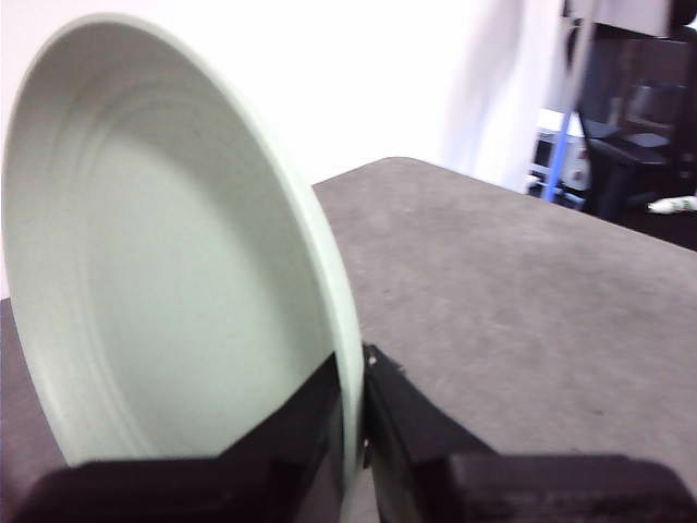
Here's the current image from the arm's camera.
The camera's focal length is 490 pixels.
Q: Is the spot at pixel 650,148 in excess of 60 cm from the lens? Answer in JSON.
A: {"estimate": true}
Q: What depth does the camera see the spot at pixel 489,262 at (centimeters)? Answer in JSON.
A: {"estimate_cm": 64.7}
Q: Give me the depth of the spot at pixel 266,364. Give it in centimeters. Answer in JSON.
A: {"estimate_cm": 15.7}
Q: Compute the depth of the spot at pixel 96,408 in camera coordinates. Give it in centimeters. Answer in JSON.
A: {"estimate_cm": 20.3}
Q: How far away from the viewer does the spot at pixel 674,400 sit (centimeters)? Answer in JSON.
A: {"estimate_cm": 44.9}
